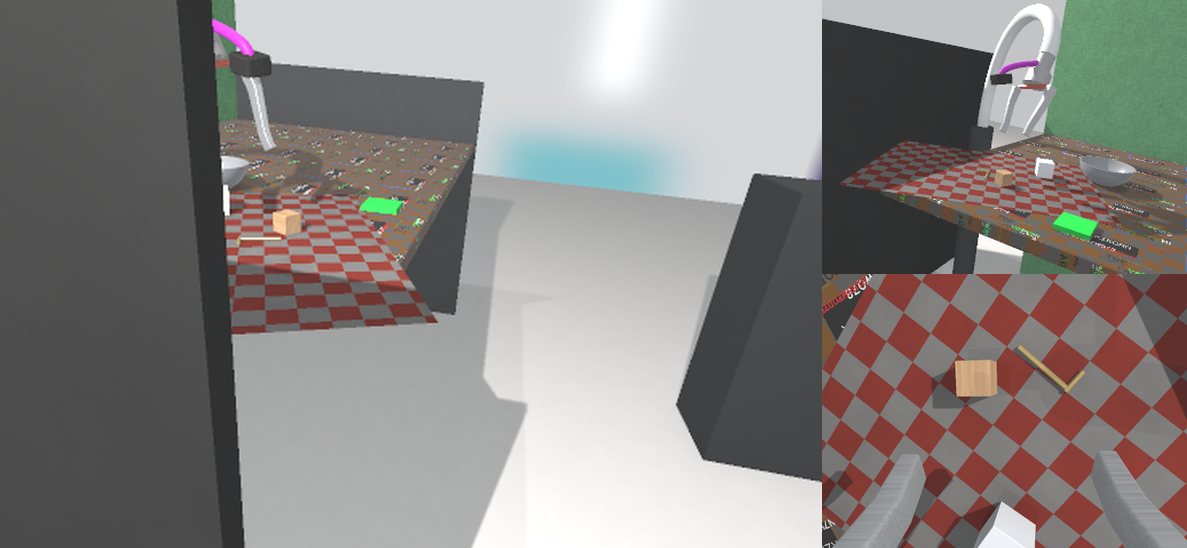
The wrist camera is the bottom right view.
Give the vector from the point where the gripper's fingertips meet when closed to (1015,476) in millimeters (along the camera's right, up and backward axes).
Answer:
(8, -36, -116)

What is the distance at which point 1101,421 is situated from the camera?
0.690ft

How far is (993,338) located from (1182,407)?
16.9 cm

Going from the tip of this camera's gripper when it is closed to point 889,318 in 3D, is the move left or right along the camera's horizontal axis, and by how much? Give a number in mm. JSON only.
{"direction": "left", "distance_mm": 109}

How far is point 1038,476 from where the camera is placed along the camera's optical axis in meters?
0.226

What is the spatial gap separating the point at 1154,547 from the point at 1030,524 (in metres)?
0.168

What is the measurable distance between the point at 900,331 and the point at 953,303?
5.7 centimetres

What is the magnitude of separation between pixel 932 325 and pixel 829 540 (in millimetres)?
269

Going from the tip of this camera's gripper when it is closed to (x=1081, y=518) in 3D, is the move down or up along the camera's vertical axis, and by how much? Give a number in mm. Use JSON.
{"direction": "down", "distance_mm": 75}

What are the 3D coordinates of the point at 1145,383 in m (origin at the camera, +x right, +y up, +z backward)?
(0.117, 0.023, -0.201)

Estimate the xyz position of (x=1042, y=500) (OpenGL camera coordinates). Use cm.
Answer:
(3.6, -8.5, -22.9)

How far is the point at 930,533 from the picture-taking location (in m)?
0.254

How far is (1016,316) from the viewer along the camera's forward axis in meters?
0.209

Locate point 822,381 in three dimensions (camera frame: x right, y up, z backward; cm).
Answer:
(-18.7, 3.0, -24.8)

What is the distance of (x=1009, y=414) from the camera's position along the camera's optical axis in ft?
0.730

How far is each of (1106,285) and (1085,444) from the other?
134mm

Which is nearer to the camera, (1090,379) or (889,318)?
(1090,379)

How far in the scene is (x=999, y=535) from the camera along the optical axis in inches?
7.76

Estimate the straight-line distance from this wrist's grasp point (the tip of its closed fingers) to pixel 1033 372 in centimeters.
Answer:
11.9

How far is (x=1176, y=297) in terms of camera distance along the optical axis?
7.41 inches

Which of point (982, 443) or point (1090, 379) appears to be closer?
point (1090, 379)

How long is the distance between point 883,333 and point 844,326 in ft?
0.142

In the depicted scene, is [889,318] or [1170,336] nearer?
[1170,336]

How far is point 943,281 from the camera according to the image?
215 millimetres

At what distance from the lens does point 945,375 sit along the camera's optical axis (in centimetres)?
22.7
